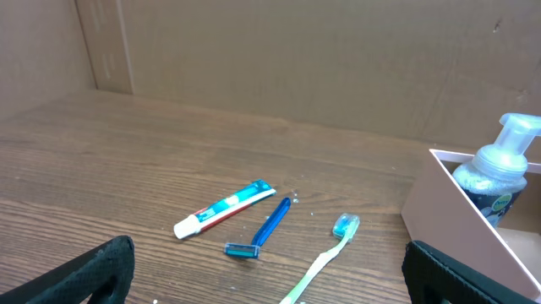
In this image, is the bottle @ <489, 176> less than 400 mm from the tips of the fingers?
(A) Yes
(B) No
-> (A) Yes
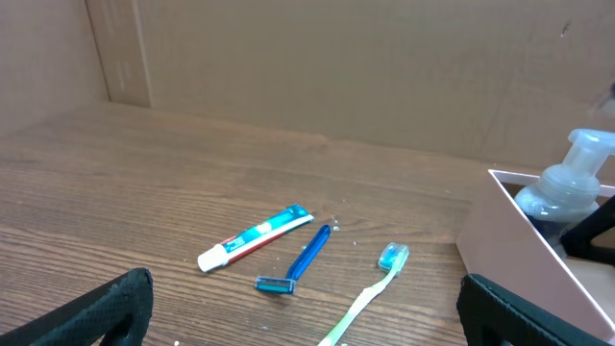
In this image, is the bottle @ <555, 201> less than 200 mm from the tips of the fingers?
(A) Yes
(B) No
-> (B) No
